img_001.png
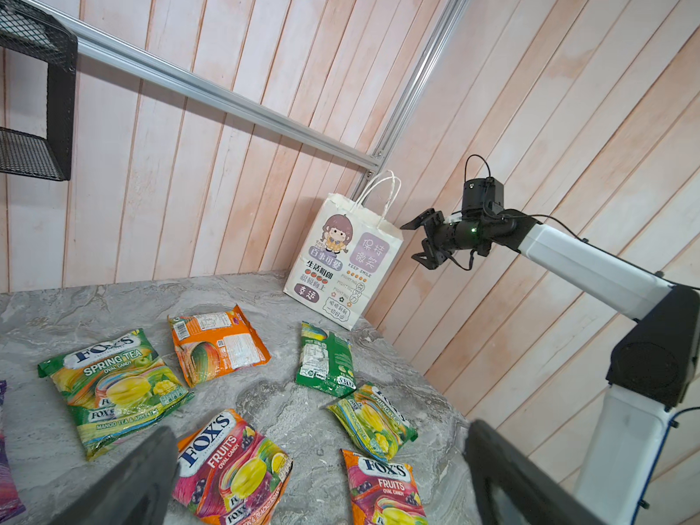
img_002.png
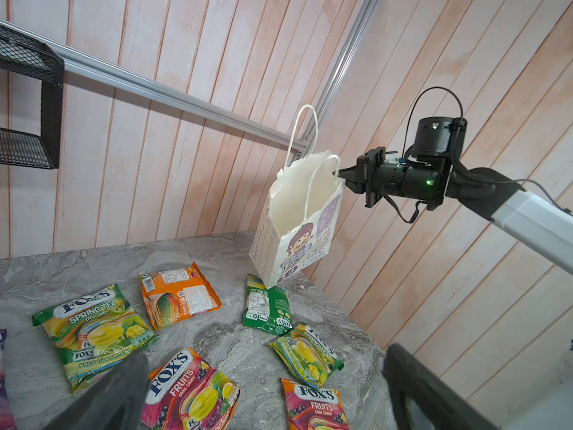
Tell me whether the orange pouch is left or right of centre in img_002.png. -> left
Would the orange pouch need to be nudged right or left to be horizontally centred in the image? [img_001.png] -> right
